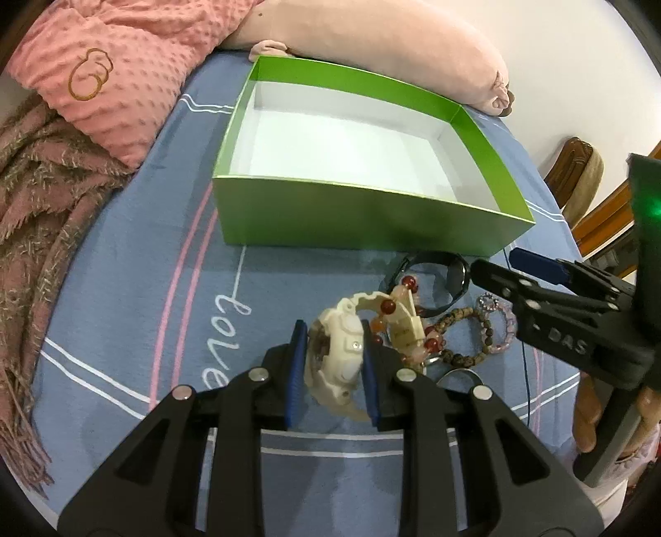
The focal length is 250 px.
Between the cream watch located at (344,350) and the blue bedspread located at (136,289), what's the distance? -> I get 6.1in.
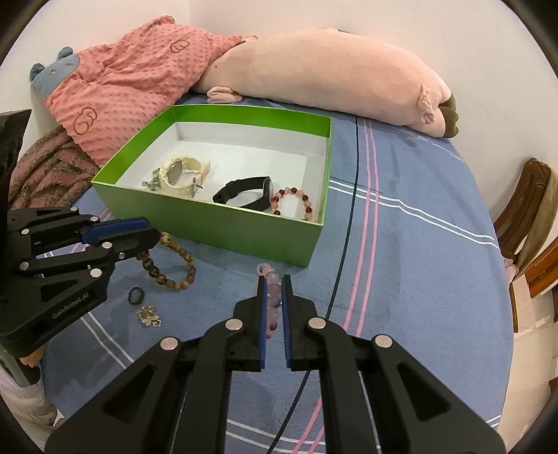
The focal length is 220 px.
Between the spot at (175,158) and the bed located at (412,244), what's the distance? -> I get 13.2in.
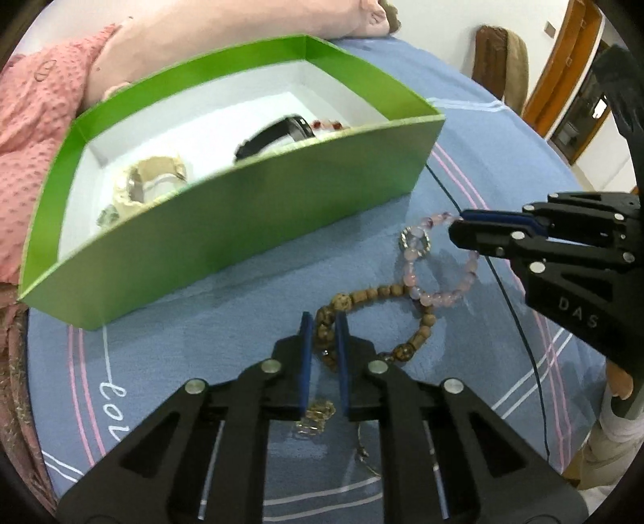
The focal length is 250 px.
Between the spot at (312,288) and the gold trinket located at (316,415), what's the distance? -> I get 2.8in.
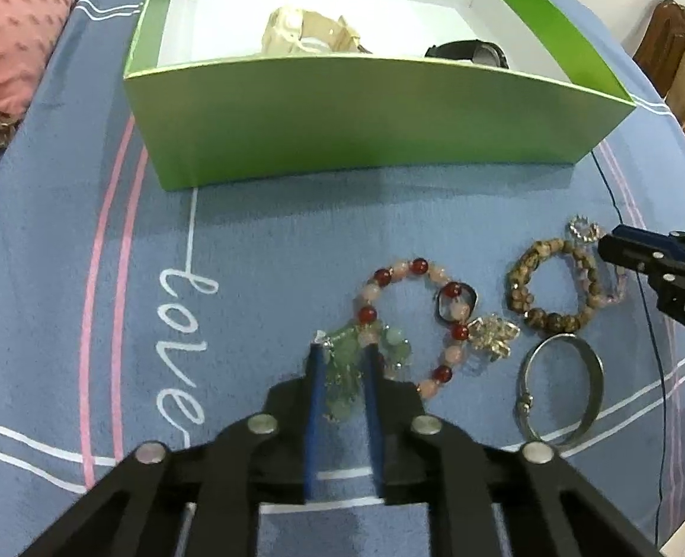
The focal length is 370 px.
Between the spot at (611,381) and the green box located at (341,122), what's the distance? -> I get 8.3in.
